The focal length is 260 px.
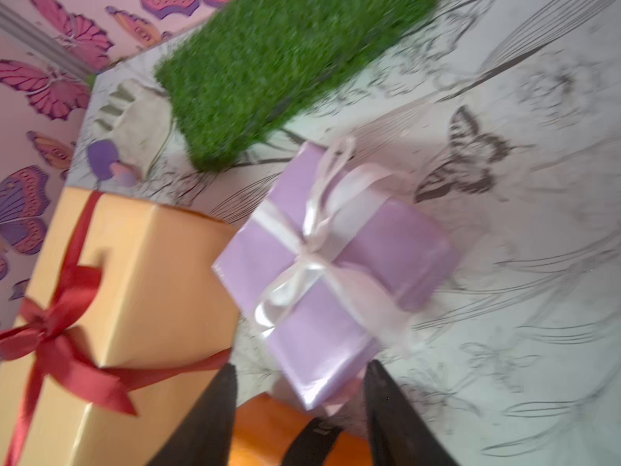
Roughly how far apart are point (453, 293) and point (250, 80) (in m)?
0.315

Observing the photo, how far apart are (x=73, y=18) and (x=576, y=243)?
0.865 meters

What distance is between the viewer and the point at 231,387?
83 millimetres

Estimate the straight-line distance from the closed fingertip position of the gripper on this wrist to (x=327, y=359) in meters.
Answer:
0.080

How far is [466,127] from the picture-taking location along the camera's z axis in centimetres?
23.8

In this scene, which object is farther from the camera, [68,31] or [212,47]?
[68,31]

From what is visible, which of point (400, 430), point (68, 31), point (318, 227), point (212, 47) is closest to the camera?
point (400, 430)

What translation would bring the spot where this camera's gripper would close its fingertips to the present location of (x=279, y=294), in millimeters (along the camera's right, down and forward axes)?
(-20, -8, 93)

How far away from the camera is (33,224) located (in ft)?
1.874

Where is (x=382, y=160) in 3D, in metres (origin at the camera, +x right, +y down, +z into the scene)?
(0.071, -0.067, 0.265)

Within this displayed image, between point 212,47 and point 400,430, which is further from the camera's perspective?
point 212,47

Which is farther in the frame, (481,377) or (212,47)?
(212,47)

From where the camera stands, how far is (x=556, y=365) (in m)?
0.184

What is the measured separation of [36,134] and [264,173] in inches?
25.29

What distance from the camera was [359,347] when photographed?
0.536 feet

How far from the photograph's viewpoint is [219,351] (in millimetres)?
276

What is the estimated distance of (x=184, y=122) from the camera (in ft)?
1.226

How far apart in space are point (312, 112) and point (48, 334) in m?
0.313

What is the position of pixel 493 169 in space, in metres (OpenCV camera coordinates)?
(0.151, -0.049, 0.223)

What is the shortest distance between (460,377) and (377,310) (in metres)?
0.102

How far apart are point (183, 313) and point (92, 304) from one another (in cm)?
6.5

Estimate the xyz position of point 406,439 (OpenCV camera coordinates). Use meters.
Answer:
(0.022, 0.045, 0.063)

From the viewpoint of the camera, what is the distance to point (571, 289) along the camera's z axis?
0.618 ft

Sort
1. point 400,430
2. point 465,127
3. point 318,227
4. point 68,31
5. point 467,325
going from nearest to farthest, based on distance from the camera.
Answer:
point 400,430
point 318,227
point 467,325
point 465,127
point 68,31

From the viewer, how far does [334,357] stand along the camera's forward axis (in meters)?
0.168

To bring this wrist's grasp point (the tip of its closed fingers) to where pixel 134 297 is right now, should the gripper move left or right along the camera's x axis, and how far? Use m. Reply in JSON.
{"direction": "left", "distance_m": 0.126}

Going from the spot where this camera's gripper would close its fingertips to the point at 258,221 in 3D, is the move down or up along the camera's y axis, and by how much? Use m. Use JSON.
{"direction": "up", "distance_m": 0.058}
